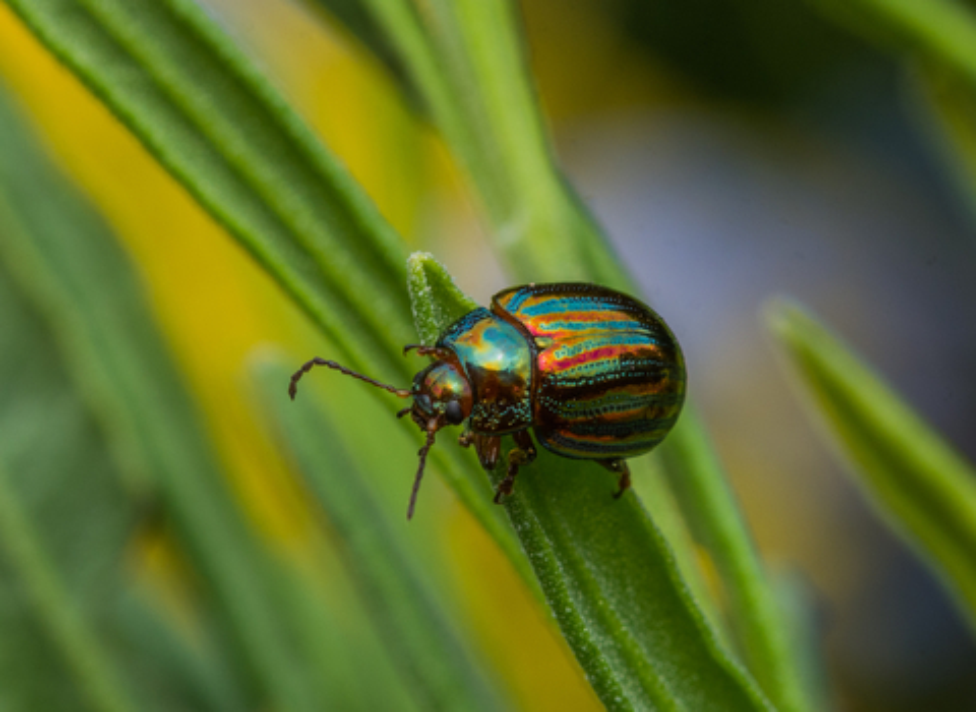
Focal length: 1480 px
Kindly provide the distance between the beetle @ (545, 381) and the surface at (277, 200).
0.4 in.
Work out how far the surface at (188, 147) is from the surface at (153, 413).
0.6 in.
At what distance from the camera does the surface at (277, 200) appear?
1.3 in.
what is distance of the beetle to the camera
1.6 in.
